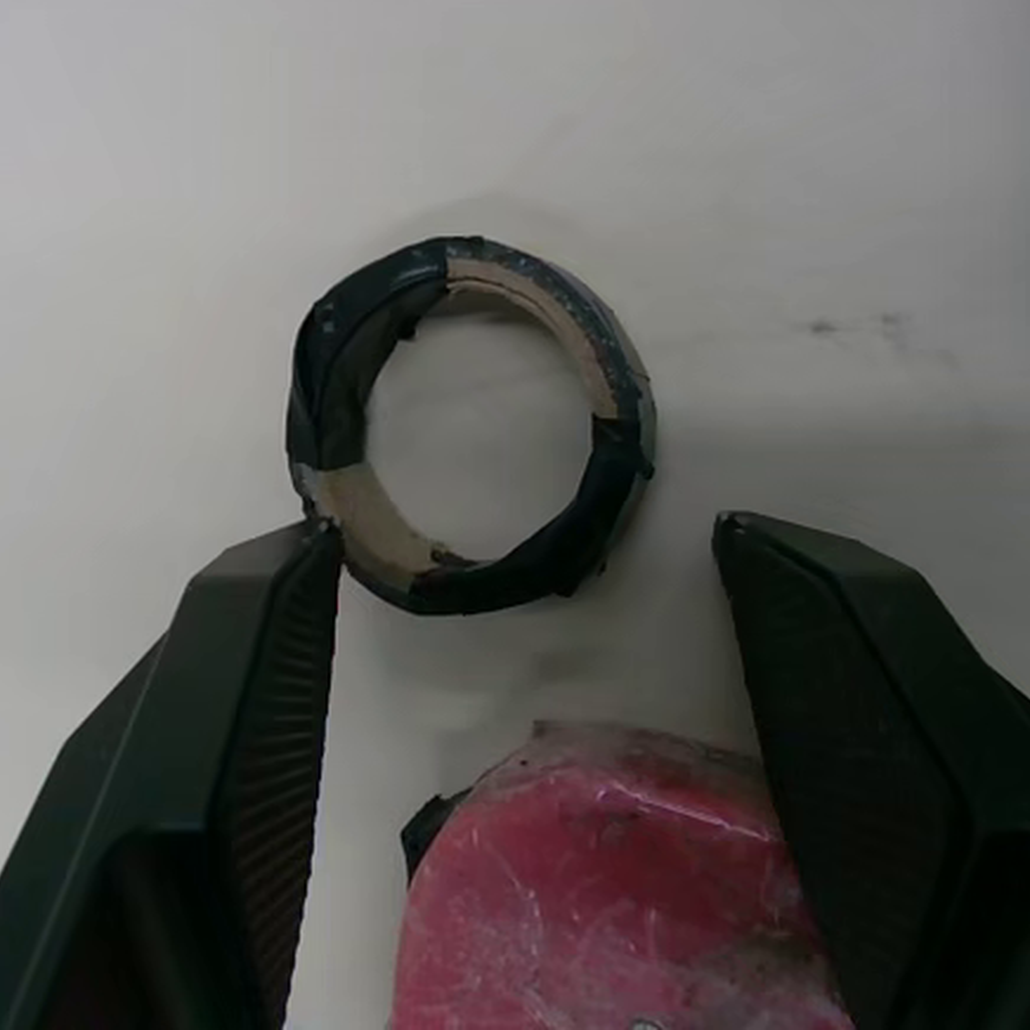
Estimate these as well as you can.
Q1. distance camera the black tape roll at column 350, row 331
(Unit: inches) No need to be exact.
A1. About 4 inches from the camera.

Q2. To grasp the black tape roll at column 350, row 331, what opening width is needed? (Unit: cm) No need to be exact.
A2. 4 centimeters, roughly.

